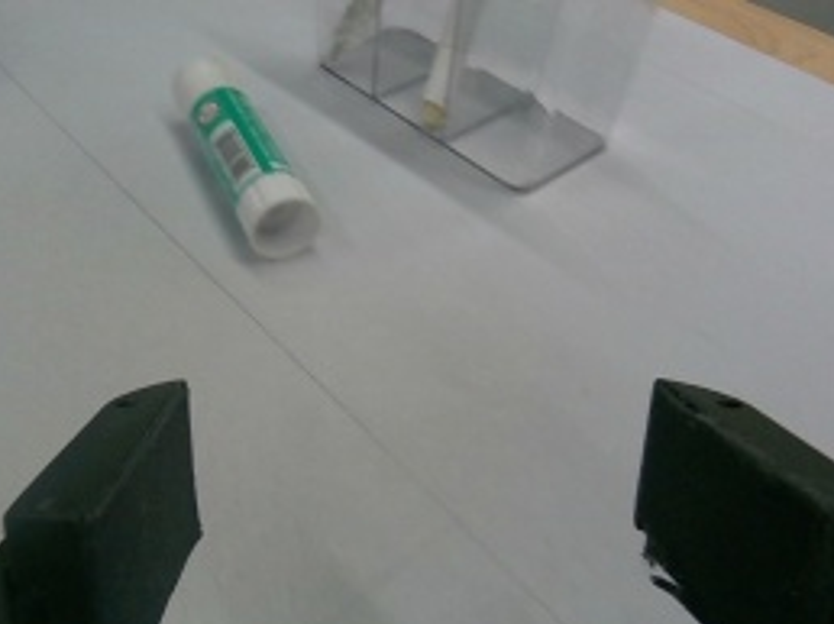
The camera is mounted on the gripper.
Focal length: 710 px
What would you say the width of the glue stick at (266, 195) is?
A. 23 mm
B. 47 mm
A.
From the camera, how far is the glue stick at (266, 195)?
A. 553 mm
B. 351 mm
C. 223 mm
C.
